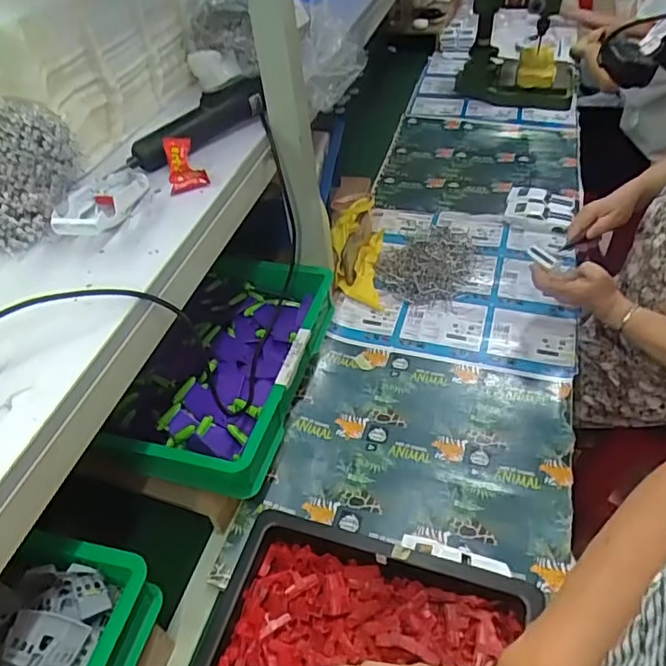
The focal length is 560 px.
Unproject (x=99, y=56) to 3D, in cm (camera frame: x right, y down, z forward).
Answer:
(-26.7, -31.6, 63.7)

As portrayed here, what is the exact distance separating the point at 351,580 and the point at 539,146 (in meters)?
1.101

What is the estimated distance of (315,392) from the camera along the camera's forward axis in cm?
86.3

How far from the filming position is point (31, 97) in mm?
580

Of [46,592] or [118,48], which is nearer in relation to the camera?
[46,592]

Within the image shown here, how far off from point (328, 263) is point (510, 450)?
48.2 cm

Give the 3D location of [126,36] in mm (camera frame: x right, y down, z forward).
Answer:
(-250, -359, 676)

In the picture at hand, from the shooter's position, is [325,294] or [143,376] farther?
[325,294]

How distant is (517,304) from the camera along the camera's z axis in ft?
3.273

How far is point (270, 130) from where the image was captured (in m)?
0.702

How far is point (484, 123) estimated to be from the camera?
1.385m

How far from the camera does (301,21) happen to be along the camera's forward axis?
778 mm

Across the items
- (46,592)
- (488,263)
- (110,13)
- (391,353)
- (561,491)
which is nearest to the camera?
(46,592)

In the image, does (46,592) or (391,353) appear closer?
(46,592)

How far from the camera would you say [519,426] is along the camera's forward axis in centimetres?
82.2

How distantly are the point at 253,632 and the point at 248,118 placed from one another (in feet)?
1.934

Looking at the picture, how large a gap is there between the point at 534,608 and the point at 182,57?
2.587 feet

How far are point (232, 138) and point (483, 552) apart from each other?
59.9 cm

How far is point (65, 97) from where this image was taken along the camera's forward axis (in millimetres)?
601

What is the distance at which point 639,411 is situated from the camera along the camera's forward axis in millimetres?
976

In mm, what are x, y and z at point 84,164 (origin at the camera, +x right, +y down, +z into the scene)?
(-282, -192, 633)

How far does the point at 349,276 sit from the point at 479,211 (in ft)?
1.219

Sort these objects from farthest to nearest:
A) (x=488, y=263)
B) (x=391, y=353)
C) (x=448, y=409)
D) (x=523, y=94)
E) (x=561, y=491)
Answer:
1. (x=523, y=94)
2. (x=488, y=263)
3. (x=391, y=353)
4. (x=448, y=409)
5. (x=561, y=491)
